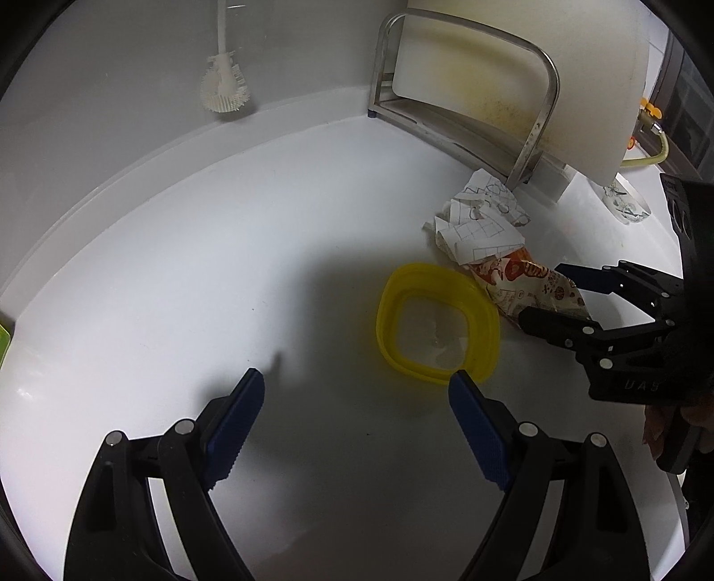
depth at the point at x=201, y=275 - 0.16 meters
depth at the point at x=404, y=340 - 0.15 meters
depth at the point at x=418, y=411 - 0.13 meters
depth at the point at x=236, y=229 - 0.18 meters
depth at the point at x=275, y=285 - 0.16 meters
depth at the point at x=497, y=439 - 0.07 meters
